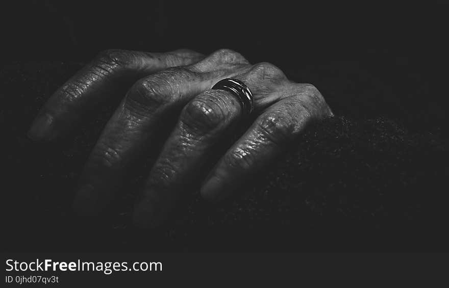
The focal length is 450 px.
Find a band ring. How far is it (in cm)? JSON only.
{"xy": [238, 92], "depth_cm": 21.0}
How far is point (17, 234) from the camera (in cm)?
20.8
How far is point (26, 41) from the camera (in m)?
0.274
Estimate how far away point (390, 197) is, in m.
0.178
